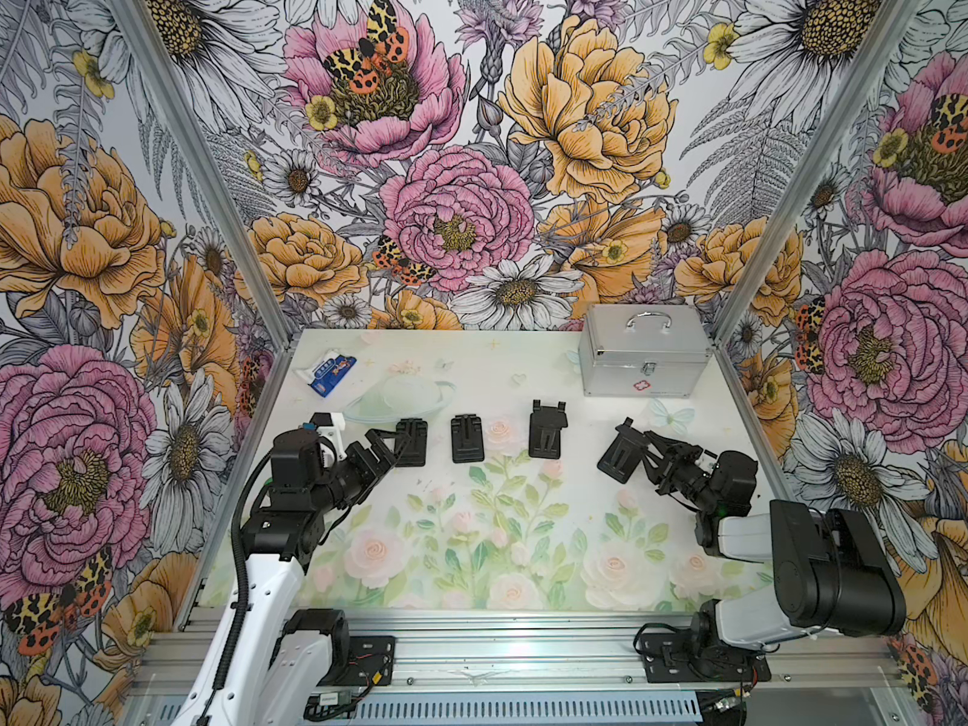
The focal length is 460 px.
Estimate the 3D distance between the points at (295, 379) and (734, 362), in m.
1.138
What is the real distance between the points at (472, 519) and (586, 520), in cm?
22.8
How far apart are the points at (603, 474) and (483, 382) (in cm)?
36.1
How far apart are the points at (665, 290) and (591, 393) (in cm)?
34.2
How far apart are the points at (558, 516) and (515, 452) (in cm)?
16.7
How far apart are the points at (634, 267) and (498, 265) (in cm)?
33.3
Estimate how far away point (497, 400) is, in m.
1.109
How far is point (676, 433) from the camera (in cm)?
104.8
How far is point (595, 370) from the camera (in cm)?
103.9
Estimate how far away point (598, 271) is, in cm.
113.0
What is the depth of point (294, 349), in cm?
122.5
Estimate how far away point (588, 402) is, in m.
1.108
